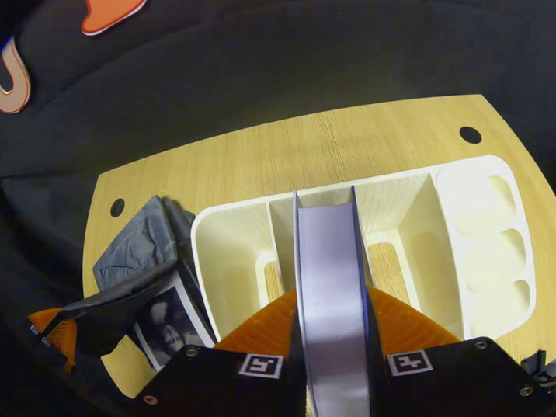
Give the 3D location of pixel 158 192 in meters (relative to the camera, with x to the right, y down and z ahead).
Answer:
(-0.276, -0.036, 0.525)

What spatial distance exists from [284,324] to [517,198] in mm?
249

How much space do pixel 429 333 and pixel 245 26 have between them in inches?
16.27

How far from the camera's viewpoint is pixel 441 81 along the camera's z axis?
37.7 centimetres

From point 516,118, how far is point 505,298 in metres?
0.64

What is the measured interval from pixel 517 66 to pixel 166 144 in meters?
0.88

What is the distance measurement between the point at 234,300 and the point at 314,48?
0.42 metres

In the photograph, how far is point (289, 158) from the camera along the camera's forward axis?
468 millimetres

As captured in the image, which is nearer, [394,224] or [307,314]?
[307,314]

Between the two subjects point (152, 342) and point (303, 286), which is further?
point (152, 342)

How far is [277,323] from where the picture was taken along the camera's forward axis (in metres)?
0.11

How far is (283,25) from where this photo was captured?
0.27 metres

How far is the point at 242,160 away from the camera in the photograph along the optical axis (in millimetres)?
497

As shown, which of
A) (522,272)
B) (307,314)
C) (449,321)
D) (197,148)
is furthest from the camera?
(197,148)

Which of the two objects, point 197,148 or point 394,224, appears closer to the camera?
point 394,224

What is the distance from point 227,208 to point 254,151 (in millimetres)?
297

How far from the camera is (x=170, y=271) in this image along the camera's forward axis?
1.218 ft

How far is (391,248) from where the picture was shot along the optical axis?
334 mm

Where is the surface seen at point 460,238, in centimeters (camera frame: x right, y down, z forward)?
(16.4, 3.6, 18.2)

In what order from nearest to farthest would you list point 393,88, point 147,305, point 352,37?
point 352,37 → point 147,305 → point 393,88

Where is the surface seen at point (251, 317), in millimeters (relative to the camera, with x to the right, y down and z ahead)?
(-16, 64, 118)

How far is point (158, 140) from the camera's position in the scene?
52.4 centimetres

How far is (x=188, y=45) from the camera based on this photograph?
28.0cm
